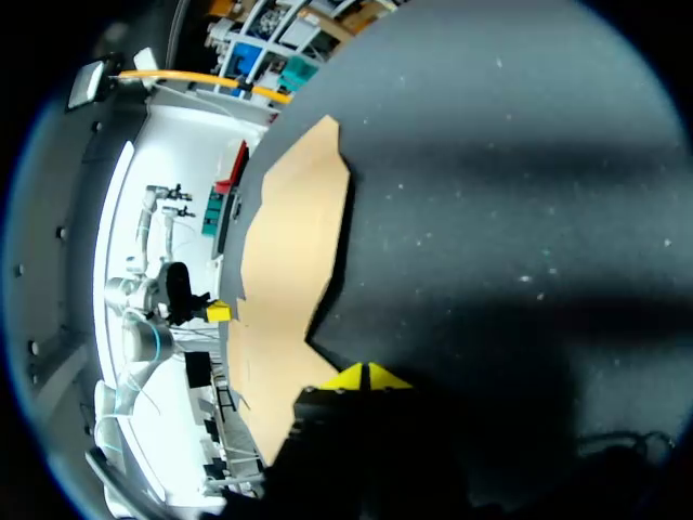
Operator: What distance separates the blank at (284, 272) from the camera?
Robot: 188 mm
Operator: Please report the distance between the lens and the spot at (178, 242).
Robot: 2224 mm
Operator: Can you tell how far the spot at (352, 291) is from the camera?
Robot: 118 mm
Operator: Estimate the distance between the camera and the spot at (409, 330).
Robot: 88 mm
Operator: For this photo, is the spot at (441, 203) or the spot at (399, 95) closer to the camera?
Robot: The spot at (441, 203)
Operator: Which is closer to the camera if you compare the spot at (383, 90) and the spot at (394, 296)?
Robot: The spot at (394, 296)
